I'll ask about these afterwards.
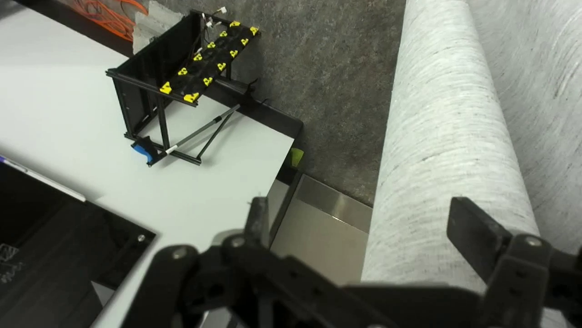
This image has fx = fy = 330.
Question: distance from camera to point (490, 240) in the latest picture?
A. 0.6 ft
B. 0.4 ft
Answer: B

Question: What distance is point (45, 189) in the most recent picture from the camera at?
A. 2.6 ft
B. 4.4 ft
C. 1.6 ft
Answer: B

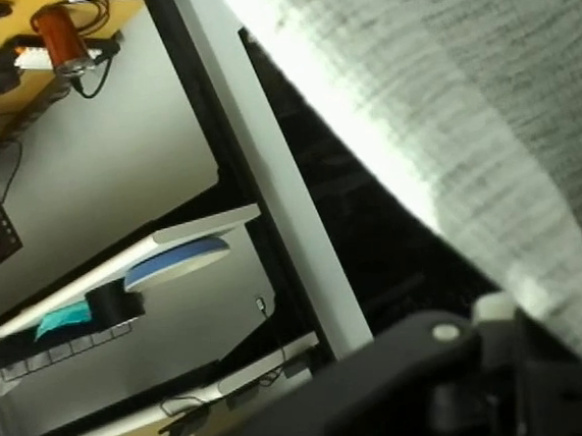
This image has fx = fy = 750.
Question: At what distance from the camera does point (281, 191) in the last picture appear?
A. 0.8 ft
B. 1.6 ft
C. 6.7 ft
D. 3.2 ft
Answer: C

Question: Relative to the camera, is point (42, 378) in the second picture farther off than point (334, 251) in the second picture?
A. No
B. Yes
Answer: B

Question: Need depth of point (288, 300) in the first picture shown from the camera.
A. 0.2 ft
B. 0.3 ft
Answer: B

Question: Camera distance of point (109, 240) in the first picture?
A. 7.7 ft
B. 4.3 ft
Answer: B

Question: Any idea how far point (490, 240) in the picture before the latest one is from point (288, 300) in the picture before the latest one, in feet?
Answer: 0.3 ft

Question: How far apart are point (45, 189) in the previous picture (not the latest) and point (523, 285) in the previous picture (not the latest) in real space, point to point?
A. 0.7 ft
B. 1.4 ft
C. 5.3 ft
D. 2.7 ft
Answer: C

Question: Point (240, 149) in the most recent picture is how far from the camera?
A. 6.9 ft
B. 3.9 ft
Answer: A

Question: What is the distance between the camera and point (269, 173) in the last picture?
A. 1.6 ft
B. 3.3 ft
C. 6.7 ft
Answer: C

